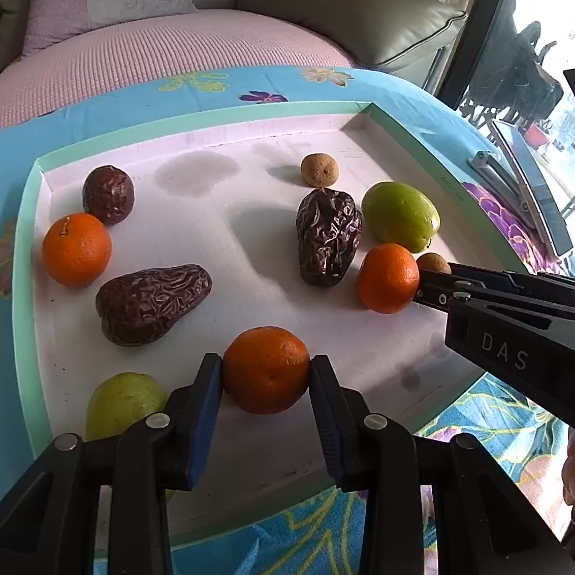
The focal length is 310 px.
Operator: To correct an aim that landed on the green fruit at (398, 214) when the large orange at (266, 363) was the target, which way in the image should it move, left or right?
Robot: left
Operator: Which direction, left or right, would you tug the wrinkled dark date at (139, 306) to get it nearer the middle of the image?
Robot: right
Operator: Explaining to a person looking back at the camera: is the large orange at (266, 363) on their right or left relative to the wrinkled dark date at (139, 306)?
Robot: left
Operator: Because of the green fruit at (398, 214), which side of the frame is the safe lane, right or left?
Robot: left
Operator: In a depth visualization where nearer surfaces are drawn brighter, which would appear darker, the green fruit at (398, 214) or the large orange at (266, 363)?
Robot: the green fruit
